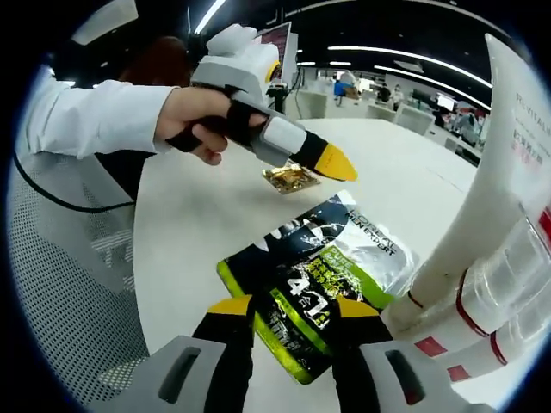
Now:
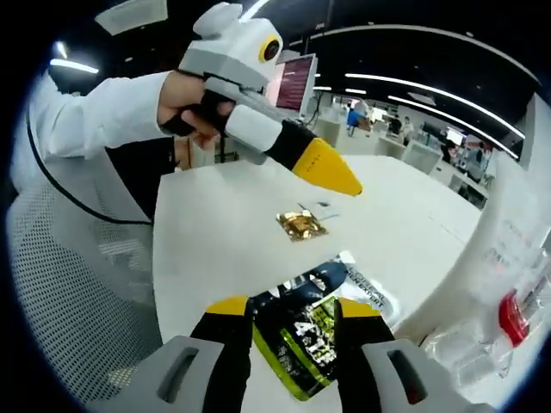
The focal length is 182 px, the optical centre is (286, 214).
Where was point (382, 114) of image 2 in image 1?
[370, 84]
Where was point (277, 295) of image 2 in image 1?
[265, 248]
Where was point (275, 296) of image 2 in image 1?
[263, 249]
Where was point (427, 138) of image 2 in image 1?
[418, 104]
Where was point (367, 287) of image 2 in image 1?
[373, 232]
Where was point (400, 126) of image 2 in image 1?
[389, 94]
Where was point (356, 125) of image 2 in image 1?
[344, 94]
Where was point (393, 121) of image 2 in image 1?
[381, 90]
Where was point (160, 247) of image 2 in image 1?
[142, 221]
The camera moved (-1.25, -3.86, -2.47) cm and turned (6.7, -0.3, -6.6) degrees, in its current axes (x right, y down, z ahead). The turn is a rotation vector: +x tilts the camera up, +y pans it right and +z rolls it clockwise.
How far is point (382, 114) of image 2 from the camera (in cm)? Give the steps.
Same point in image 1: (370, 84)
Lens distortion: too large to triangulate
Estimated depth ≈ 410.5 cm
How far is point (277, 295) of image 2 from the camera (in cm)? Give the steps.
Same point in image 1: (265, 248)
Lens distortion: too large to triangulate
Estimated depth ≈ 17.9 cm
